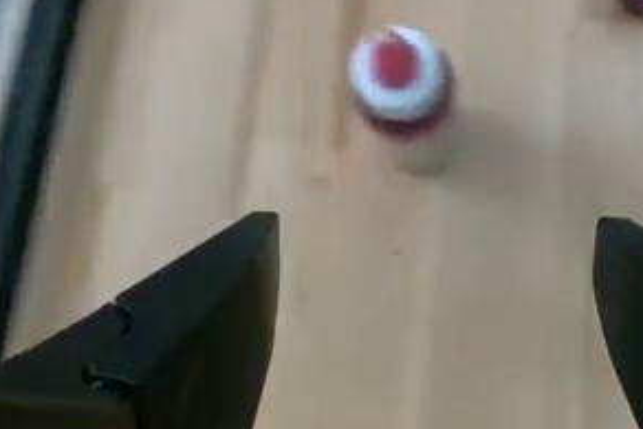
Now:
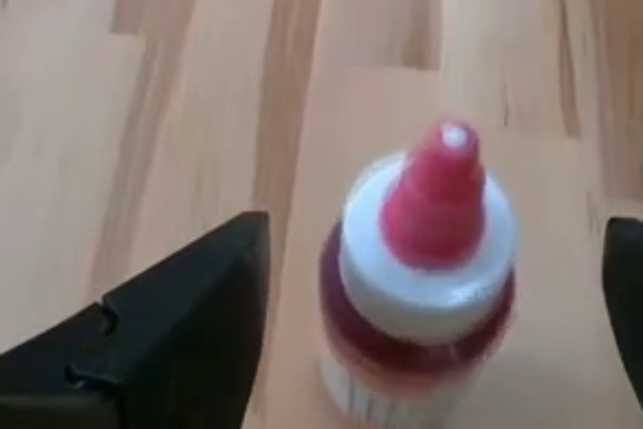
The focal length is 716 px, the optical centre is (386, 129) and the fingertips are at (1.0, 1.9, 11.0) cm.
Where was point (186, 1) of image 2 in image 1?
out of view
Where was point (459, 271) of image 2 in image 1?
[412, 92]
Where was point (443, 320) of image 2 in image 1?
[409, 112]
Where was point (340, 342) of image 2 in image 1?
[368, 121]
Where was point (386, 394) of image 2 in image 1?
[395, 144]
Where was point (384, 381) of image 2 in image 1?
[390, 140]
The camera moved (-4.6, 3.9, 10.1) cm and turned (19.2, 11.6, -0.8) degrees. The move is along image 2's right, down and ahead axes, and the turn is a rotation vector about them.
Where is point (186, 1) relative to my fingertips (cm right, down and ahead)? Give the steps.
Same point in image 1: out of view, so can't triangulate
Estimated depth: about 25.2 cm
Right of the camera = (x - centre x) * depth / focal length = (186 - 386) * 25.2 / 716 = -7.0 cm
Down from the camera = (y - centre y) * depth / focal length = (1 - 129) * 25.2 / 716 = -4.5 cm
Offset = (right, down, depth) - fingertips = (-7.0, -4.5, 25.2) - (1.0, 1.9, 11.0) = (-8.0, -6.4, 14.2) cm
If I closed now, would that point be between the fingertips? no
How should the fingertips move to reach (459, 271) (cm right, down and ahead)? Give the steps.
Same point in image 1: (412, 92)
Lens distortion: small
With the camera's turn undone = (412, 92) rotated by (-19.2, -11.6, 0.8) degrees = (261, 339)
Parallax in x = 261 - 459 = -198 px
Pixels from centre = 261 - 386 = -125 px
Depth = (focal length * move right - pixels from centre * move ahead) / parallax = (716 * (-4.6) - (-125) * 10.1) / (-198) = (-3293.6 - (-1262.5)) / (-198) = -2031.1 / (-198) = 10.3 cm
Right of the camera = (x - centre x) * depth / focal length = (459 - 386) * 10.3 / 716 = 1.1 cm
Down from the camera = (y - centre y) * depth / focal length = (271 - 129) * 10.3 / 716 = 2.0 cm
Offset = (right, down, depth) - fingertips = (1.1, 2.0, 10.3) - (1.0, 1.9, 11.0) = (0.1, 0.1, -0.7) cm
If I closed now, would that point be between the fingertips? yes
